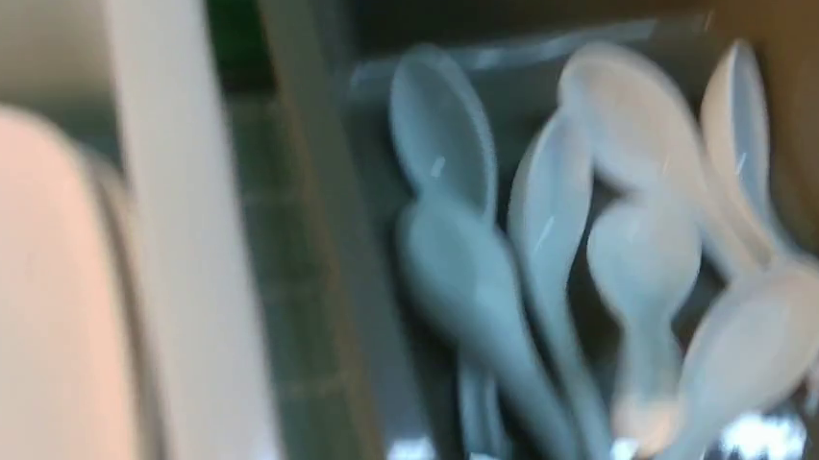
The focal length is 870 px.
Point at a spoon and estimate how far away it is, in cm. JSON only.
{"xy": [644, 243], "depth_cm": 29.2}
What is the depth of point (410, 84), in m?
0.31
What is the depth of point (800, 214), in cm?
31.9
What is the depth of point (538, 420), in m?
0.27
